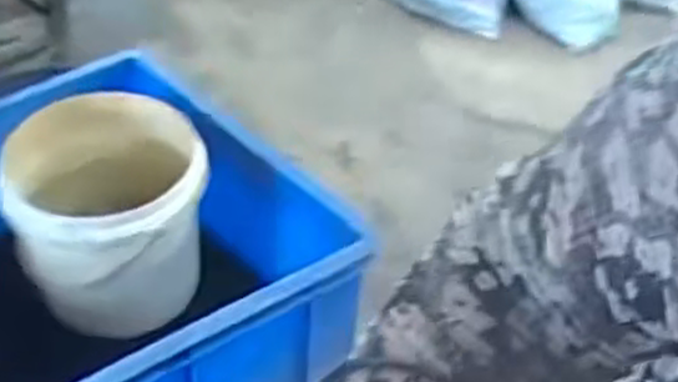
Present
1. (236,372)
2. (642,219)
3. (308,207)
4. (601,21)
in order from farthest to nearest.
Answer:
(601,21)
(308,207)
(236,372)
(642,219)

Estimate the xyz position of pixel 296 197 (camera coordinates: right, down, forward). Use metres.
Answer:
(-0.036, 0.006, 0.784)

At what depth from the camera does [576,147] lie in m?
0.302

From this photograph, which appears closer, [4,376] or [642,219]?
[642,219]

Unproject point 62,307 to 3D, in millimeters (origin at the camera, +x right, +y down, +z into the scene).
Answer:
(-232, 98, 781)

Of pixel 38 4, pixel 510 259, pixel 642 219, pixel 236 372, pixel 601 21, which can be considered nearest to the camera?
pixel 642 219

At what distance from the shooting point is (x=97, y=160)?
788 mm

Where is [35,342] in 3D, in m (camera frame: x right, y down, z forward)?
(-0.257, 0.128, 0.789)

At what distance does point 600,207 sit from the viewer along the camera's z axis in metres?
0.287

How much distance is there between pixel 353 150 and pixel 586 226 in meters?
1.844

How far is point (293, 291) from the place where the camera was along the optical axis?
0.662 metres

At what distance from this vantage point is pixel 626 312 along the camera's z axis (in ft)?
0.980

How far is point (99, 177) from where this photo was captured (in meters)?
0.794

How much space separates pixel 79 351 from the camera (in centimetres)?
80.6

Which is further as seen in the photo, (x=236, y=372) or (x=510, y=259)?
(x=236, y=372)

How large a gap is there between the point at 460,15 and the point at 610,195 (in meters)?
2.604

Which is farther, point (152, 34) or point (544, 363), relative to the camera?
point (152, 34)

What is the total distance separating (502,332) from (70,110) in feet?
1.697

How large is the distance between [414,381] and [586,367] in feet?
0.211

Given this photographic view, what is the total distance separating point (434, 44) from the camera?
2689 millimetres

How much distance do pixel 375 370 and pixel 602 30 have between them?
2.487 m

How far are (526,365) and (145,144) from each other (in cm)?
52.4

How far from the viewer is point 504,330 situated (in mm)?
345
